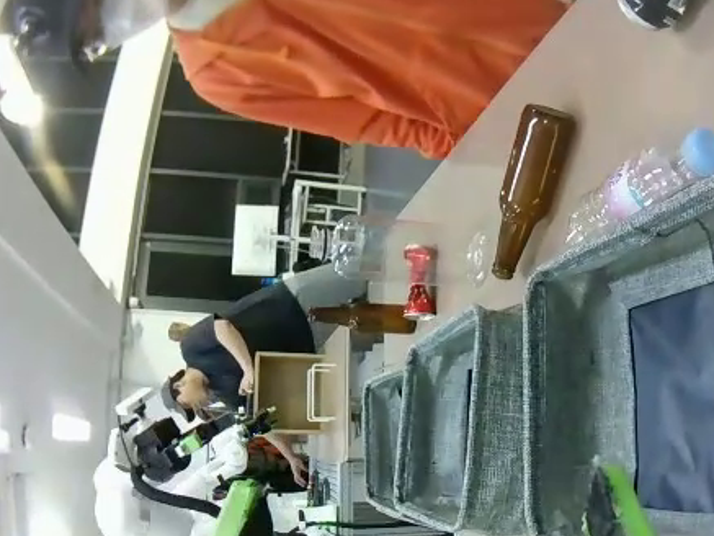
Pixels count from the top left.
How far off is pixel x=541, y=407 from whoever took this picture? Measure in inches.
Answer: Around 17.5 in.
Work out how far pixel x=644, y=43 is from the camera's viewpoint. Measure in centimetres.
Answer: Around 45.4 cm.
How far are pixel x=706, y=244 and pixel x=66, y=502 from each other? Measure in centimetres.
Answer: Around 472.8 cm.
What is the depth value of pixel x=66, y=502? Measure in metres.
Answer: Around 3.948 m.
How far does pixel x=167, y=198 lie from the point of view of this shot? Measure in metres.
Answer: Around 6.224 m.
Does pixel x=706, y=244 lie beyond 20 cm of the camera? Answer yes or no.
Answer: Yes.
